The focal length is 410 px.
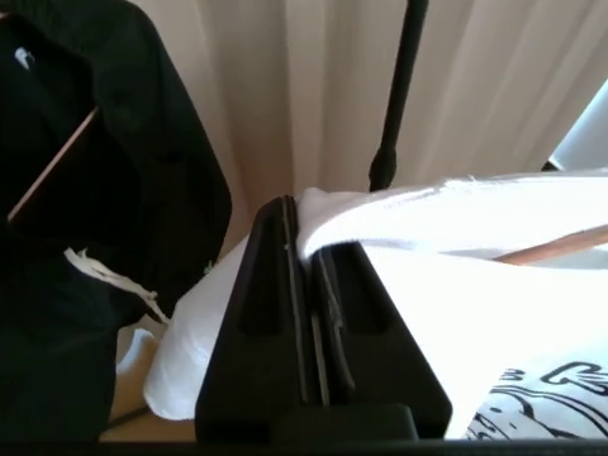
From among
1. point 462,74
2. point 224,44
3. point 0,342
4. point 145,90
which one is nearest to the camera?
point 0,342

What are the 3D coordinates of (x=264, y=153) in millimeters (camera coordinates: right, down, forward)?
(-85, -157, 868)

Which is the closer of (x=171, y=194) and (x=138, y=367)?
(x=171, y=194)

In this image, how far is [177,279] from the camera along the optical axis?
0.519 m

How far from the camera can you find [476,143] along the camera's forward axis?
3.768ft

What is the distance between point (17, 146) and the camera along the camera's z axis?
34.3 cm

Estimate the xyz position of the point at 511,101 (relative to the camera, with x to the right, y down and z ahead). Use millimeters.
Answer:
(510, -312, 1056)

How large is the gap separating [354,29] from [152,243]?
52.0cm

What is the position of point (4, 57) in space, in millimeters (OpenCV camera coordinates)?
(-247, -141, 314)

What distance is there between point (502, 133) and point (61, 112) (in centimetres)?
110.8

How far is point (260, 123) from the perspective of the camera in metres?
0.800

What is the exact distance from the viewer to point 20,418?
34.0 cm

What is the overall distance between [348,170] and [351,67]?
0.980 feet

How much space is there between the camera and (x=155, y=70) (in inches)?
16.80

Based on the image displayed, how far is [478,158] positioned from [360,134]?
45.7cm

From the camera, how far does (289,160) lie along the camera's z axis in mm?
920

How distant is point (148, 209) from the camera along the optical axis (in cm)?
40.6

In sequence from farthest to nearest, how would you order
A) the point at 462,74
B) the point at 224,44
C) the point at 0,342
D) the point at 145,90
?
the point at 462,74 > the point at 224,44 > the point at 145,90 > the point at 0,342

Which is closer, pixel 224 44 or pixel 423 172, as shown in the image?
pixel 224 44

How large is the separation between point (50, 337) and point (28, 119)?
196 mm

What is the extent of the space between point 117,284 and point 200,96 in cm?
41.1

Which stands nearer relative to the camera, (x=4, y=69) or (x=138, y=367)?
(x=4, y=69)

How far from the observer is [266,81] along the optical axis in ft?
2.389
